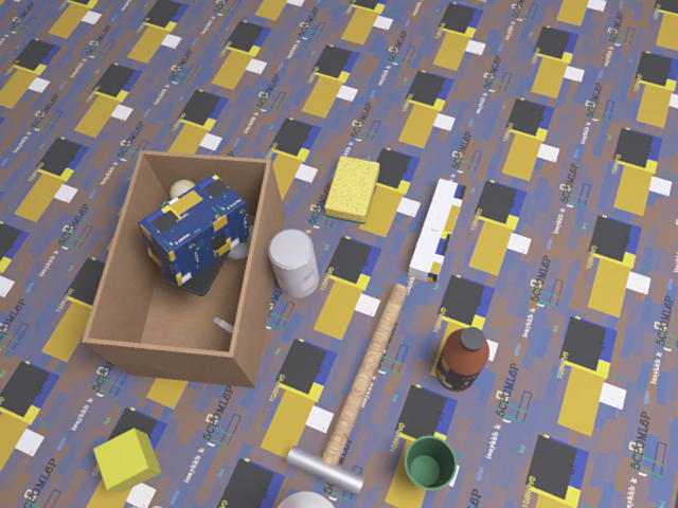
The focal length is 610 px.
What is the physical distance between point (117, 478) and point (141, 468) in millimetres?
34

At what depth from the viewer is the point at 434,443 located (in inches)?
31.73

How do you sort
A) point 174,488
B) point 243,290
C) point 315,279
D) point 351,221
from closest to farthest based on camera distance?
point 243,290
point 174,488
point 315,279
point 351,221

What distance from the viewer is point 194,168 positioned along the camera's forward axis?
93.2cm

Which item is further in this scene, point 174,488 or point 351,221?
point 351,221

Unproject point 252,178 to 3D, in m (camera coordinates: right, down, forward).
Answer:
(-0.133, -0.117, 0.937)

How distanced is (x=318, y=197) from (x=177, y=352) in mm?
399

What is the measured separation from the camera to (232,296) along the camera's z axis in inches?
38.76

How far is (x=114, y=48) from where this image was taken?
4.053 ft

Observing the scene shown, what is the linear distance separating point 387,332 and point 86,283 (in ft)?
1.658

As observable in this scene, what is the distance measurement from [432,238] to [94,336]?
520 mm

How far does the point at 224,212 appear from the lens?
0.828m

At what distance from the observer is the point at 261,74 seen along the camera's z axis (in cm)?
118.8

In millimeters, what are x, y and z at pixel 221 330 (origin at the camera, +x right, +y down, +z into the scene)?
(-185, 121, 960)

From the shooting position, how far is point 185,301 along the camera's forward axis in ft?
3.232

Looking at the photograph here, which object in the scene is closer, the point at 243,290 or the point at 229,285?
the point at 243,290

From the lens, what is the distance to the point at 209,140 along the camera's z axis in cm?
112.5
